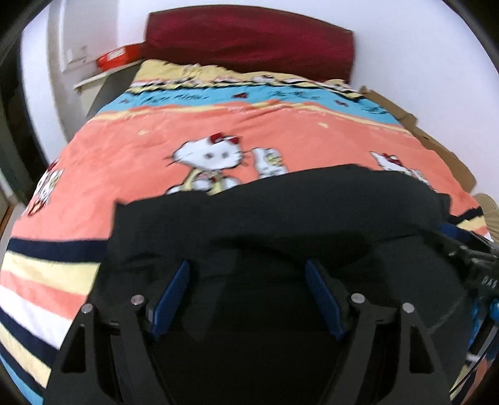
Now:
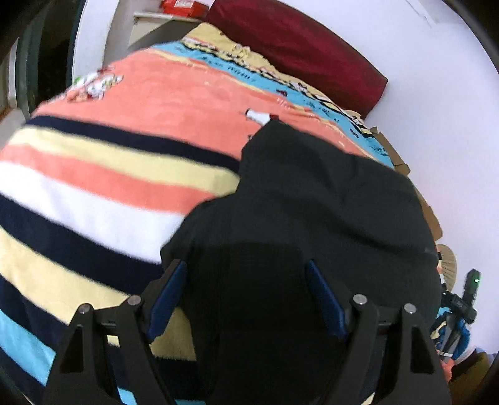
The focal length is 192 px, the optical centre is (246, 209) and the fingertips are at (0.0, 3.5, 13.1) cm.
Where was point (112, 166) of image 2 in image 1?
[50, 284]
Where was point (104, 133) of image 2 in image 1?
[45, 250]
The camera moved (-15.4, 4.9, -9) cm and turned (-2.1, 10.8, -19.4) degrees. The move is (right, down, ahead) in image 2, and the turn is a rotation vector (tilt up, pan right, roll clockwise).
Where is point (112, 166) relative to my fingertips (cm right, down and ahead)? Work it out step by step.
In image 1: (50, 284)
Lens distortion: too large to triangulate
Depth ~ 17.7 cm
Right of the camera ~ -15.5 cm
Down from the camera ~ -5.0 cm
Offset = (right, down, depth) - fingertips = (-15.5, -5.0, 17.7) - (0.0, 3.5, 13.1) = (-15.5, -8.5, 4.6) cm
Between the fingers? no
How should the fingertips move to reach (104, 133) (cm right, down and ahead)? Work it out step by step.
In image 1: (45, 250)
Lens distortion: too large to triangulate
Depth ~ 19.6 cm
Right of the camera ~ -19.8 cm
Down from the camera ~ -10.6 cm
Offset = (right, down, depth) - fingertips = (-19.8, -10.6, 19.6) - (0.0, 3.5, 13.1) = (-19.8, -14.1, 6.5) cm
Between the fingers? no
